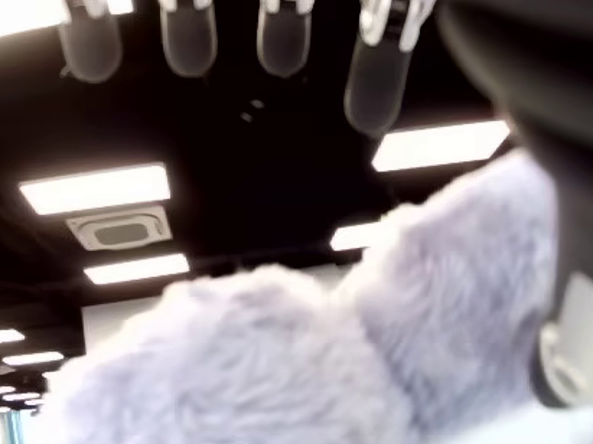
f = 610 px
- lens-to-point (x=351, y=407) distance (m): 0.120
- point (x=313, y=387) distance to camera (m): 0.118
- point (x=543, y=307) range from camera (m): 0.139
